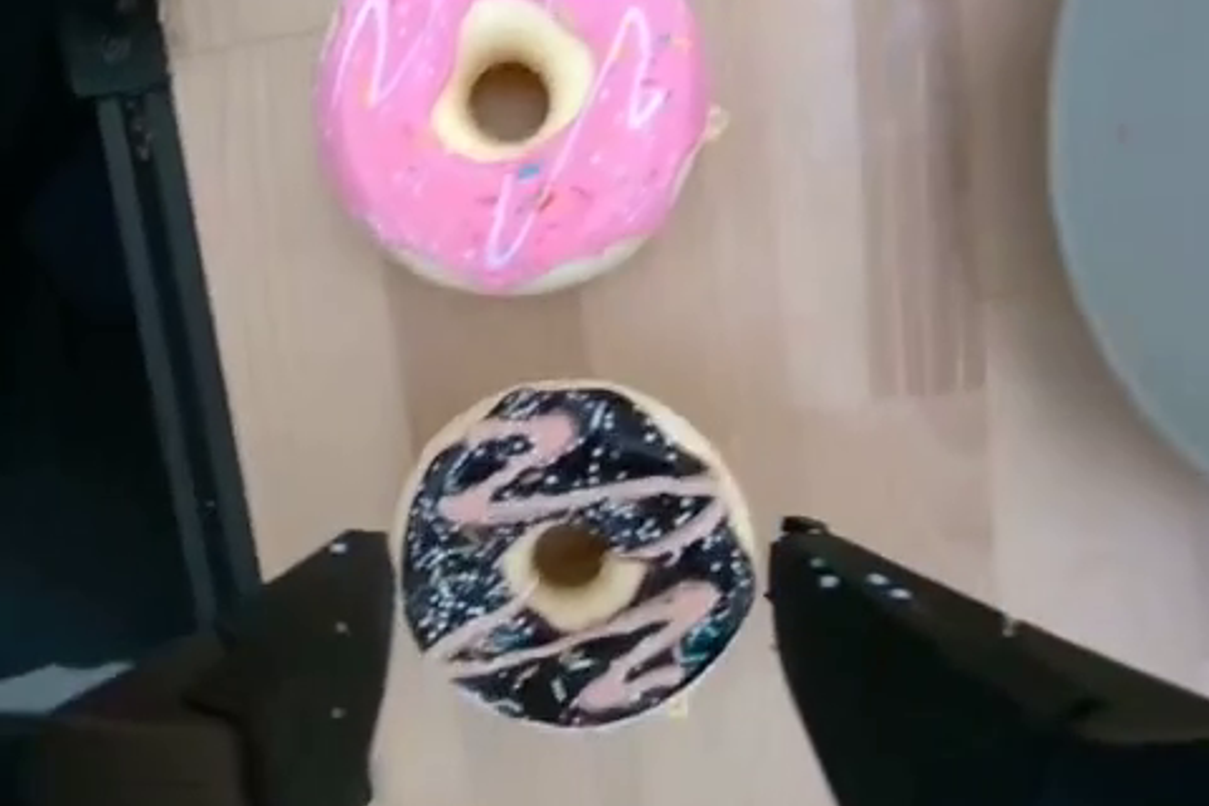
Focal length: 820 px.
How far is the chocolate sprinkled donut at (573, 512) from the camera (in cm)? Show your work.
True span ≈ 7.9 cm
Edge pixels: (579, 381), (579, 729)
Span in pixels = 729 - 381 = 348 px
Depth = focal length * true span / span in pixels = 820 * 7.9 / 348 = 18.6 cm
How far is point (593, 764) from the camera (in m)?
0.217
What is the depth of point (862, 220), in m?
0.191
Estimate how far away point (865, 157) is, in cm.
18.9
